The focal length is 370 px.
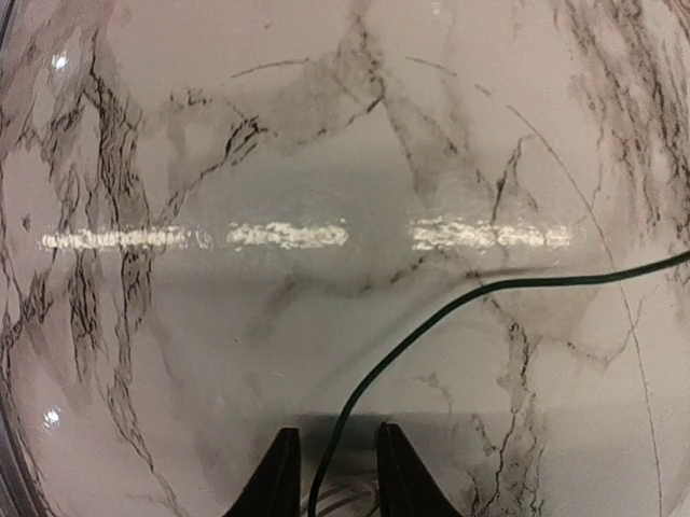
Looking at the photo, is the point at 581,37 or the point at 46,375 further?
the point at 46,375

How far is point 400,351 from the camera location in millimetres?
93

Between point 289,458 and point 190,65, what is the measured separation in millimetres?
110

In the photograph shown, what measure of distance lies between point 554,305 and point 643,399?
51 mm

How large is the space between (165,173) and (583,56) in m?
0.128

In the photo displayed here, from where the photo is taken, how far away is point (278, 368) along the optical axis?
97 mm

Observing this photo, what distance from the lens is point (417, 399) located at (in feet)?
0.305

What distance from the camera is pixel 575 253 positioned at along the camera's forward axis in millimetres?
86

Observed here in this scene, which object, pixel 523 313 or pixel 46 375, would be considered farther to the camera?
pixel 46 375

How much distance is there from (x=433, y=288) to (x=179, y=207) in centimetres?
7.2

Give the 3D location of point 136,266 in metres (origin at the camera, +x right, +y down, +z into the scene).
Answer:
(-0.060, 0.003, 0.100)

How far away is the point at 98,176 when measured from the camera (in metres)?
0.101

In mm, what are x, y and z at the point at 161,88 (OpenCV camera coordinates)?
(-53, -51, 97)

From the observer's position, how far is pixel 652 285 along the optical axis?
0.272 feet

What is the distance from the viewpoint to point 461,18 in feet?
0.281

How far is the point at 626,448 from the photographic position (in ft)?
0.281
